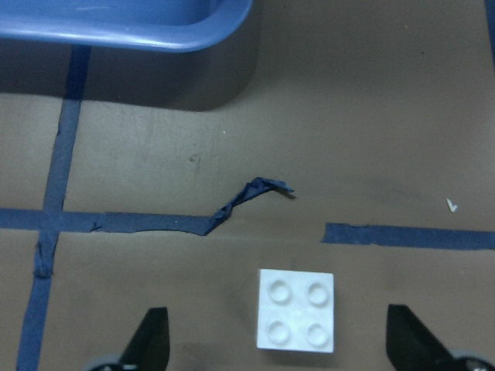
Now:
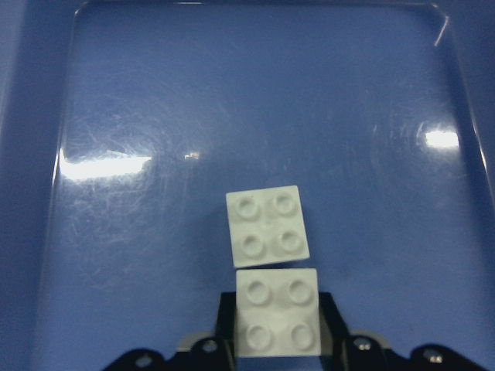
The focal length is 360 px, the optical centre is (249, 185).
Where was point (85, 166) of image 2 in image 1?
out of view
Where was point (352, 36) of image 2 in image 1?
out of view
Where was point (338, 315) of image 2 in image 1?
on the gripper
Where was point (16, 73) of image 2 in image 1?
out of view
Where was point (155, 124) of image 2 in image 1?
out of view
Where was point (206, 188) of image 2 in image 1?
out of view
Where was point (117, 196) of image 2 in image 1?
out of view
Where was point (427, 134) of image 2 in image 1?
out of view
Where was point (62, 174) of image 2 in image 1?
out of view
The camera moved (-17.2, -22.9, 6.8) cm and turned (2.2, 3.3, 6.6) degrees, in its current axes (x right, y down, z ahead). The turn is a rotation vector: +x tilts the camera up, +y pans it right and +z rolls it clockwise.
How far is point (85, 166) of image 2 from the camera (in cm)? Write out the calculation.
Match in image 1: out of view, so can't triangulate
Depth: about 17.6 cm
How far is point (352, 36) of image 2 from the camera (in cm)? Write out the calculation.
Match in image 1: out of view, so can't triangulate
Depth: about 20.6 cm
